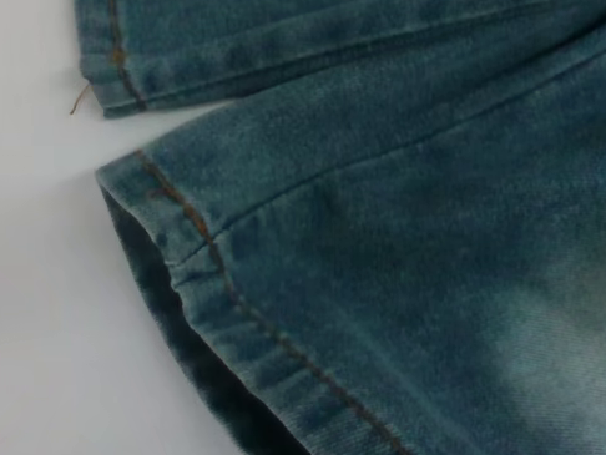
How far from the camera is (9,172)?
0.868ft

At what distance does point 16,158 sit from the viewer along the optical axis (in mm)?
265

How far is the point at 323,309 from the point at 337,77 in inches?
2.91

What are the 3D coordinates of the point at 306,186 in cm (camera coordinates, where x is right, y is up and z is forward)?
(0.1, 1.3, 24.3)

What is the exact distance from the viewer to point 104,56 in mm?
263

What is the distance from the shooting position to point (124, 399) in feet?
0.816

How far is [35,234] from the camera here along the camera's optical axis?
260 millimetres

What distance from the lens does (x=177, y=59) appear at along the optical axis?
25.4 cm

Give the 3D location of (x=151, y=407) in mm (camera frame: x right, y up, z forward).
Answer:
(-49, -59, 248)

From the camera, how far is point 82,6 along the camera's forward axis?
0.271 meters

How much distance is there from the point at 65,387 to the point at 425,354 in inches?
4.63

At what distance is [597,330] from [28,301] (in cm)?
18.3

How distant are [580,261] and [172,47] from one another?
150mm

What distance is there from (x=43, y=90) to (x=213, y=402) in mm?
126

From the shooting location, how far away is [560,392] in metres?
0.235

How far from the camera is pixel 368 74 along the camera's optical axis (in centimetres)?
24.2

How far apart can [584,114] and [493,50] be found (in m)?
0.035

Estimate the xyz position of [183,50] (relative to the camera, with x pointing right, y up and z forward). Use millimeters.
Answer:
(-40, 60, 255)
